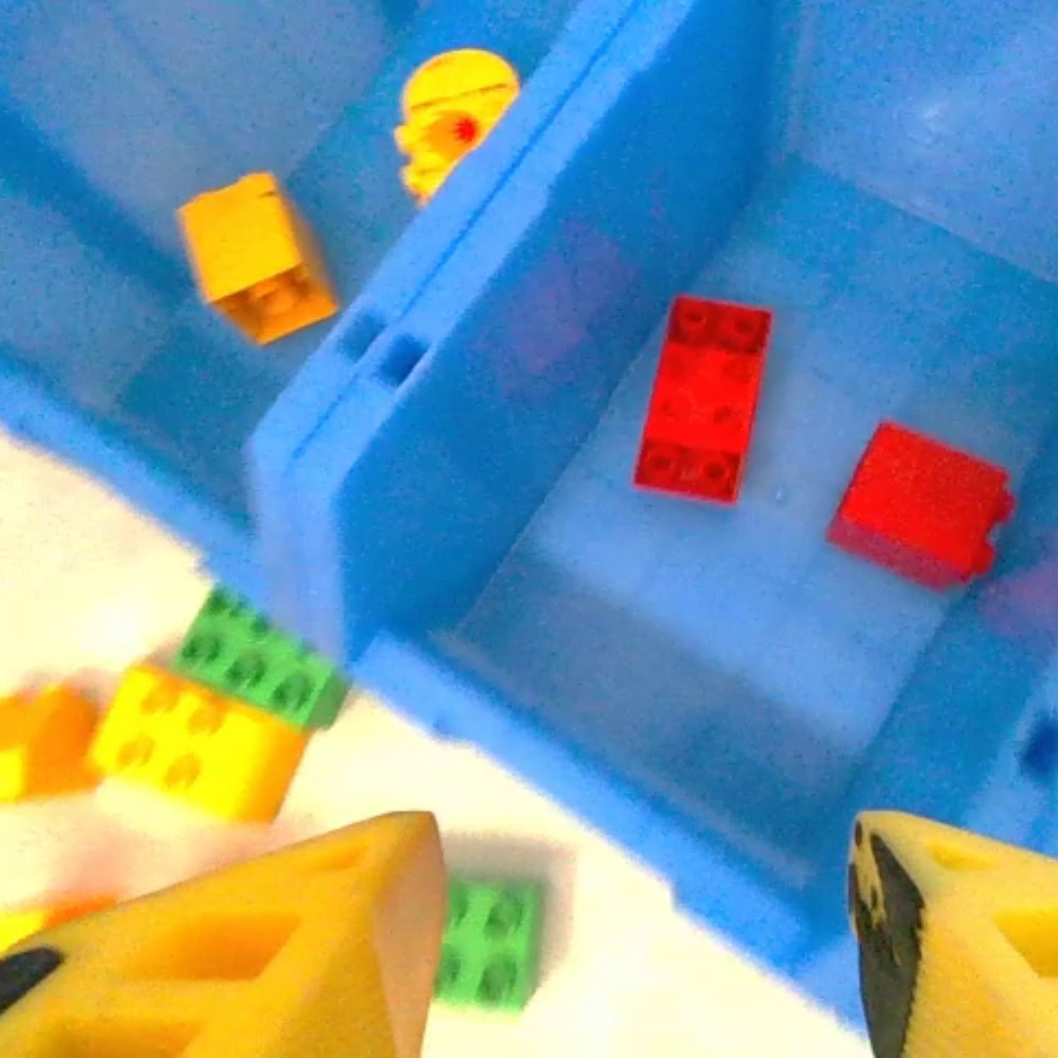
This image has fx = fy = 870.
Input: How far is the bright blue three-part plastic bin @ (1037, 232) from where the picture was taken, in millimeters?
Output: About 262 mm.
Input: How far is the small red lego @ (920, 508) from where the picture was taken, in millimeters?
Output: About 239 mm.
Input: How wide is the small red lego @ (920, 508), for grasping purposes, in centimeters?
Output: 3.9 cm or so.
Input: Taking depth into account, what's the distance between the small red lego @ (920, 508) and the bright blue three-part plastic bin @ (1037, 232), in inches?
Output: About 3.9 in, straight-line.
